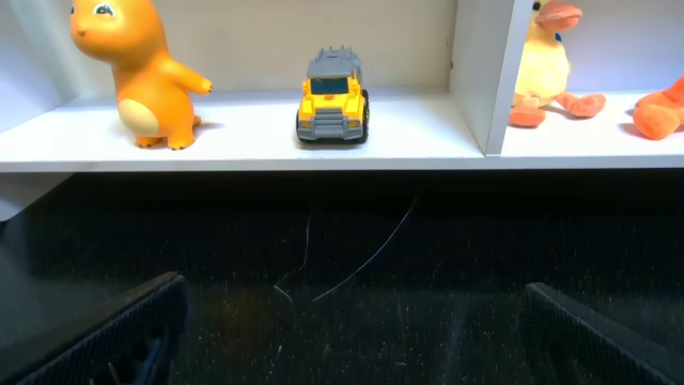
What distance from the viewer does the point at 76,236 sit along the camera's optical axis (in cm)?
38.2

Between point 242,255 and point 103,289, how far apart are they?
0.126 metres

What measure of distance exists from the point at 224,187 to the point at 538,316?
1.339 feet

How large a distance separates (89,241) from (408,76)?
0.423 m

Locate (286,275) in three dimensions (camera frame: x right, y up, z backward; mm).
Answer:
(-43, -74, -312)

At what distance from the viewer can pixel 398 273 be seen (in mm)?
307

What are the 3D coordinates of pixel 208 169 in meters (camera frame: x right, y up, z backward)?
(-0.115, 0.022, -0.316)

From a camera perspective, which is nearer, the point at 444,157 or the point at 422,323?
the point at 422,323

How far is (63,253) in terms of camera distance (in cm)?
35.9

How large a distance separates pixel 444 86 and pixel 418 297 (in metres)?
0.282

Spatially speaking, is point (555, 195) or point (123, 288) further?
point (555, 195)

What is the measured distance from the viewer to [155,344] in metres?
0.085

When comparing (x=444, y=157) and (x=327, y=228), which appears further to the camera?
(x=327, y=228)

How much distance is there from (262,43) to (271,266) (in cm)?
29.0

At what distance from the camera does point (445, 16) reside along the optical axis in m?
0.405

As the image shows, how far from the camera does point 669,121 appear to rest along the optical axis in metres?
0.278

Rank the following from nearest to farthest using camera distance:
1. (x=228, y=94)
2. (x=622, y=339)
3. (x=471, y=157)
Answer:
1. (x=622, y=339)
2. (x=471, y=157)
3. (x=228, y=94)

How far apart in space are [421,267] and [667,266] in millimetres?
205

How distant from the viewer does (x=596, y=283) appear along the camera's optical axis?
11.09 inches

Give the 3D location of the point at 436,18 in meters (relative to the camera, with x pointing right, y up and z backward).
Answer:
(0.121, 0.207, -0.407)

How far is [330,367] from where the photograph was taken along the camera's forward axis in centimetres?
23.8

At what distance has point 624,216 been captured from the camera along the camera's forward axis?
0.348 metres

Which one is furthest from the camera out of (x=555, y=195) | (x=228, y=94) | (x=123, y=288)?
(x=228, y=94)
